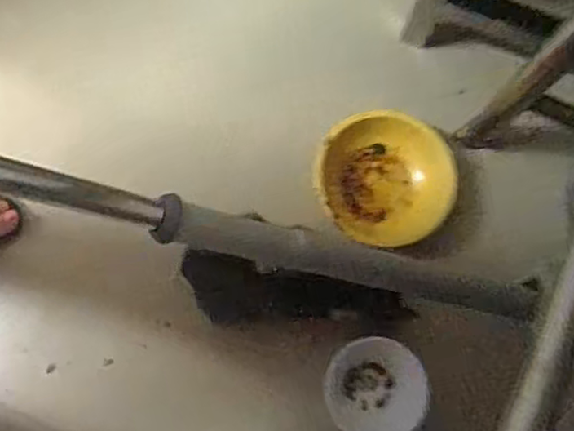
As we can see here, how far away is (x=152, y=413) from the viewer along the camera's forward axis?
883mm

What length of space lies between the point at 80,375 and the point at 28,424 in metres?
0.093

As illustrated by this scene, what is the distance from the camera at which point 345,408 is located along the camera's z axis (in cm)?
86.7

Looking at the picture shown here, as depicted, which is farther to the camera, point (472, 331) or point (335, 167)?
point (335, 167)

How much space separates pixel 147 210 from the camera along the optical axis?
1.543 ft

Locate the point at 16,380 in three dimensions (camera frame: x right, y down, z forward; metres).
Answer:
(-0.383, 0.234, 0.887)

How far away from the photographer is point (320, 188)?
883 mm

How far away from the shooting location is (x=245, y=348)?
0.879m

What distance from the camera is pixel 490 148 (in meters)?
0.977

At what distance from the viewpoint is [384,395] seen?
87.4cm

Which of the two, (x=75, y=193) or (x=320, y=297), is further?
(x=320, y=297)

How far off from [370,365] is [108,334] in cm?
37.5

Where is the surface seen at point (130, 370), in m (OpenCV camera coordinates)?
(-0.221, 0.219, 0.888)

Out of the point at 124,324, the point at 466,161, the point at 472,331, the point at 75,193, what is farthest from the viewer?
the point at 466,161

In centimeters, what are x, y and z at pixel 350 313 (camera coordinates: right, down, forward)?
(8.5, 13.1, 85.0)

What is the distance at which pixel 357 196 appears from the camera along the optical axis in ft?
3.110

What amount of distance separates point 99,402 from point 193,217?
1.623ft

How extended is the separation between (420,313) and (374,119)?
28.2cm

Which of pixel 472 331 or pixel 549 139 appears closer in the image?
pixel 472 331

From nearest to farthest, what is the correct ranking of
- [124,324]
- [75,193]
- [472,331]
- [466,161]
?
[75,193], [472,331], [124,324], [466,161]

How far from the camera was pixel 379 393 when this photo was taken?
2.876ft

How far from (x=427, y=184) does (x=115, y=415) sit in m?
0.556

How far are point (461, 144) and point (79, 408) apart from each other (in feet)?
2.251
